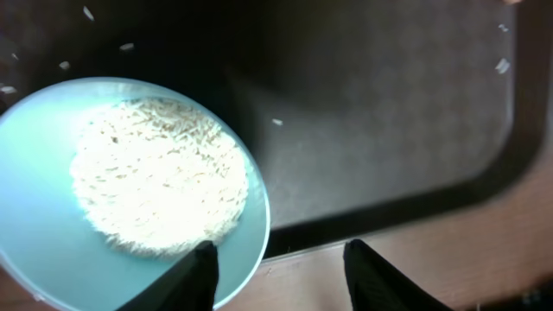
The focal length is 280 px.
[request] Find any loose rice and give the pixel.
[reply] <156, 176>
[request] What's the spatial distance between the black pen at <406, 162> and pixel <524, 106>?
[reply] Not visible
